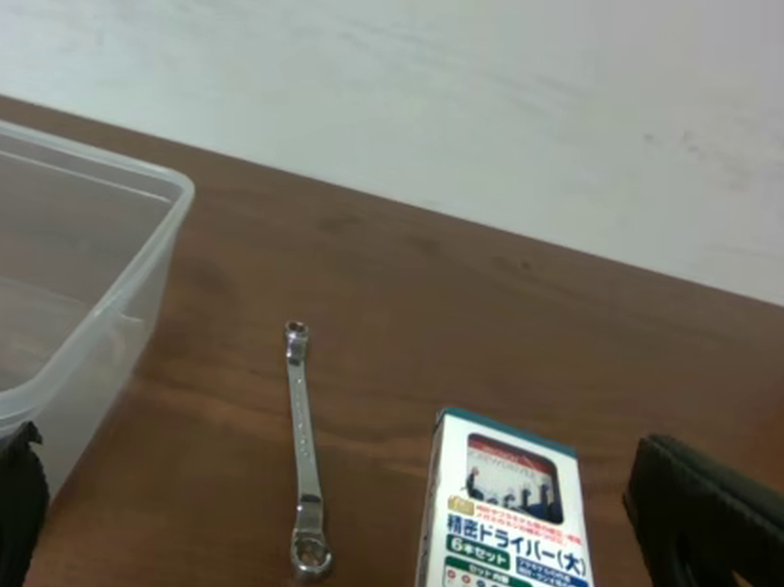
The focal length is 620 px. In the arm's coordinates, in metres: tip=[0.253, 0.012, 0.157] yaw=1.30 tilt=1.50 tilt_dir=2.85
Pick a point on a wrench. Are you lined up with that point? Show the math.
Wrench: at (308, 546)
Going straight down, the gripper lands: below the picture
Gap right in the picture ≈ 0.027 m
Gap up in the picture ≈ 0.111 m
Picture right, in the arm's axes = (cos(yaw), sin(yaw)) = (cos(1.30), sin(1.30)) = (0.267, 0.964)
Picture up, in the arm's axes = (-sin(yaw), cos(yaw)) = (-0.964, 0.267)
Move = gap right × picture right + gap up × picture up = 0.027 × (0.267, 0.964) + 0.111 × (-0.964, 0.267) = (-0.100, 0.056) m
New position = tip + move = (0.253, 0.012) + (-0.100, 0.056) = (0.153, 0.068) m
Length of the move = √((-0.100)² + 0.056²) = 0.115 m
Lined up (within 0.02 m)? 0.115 ≥ 0.02, so no
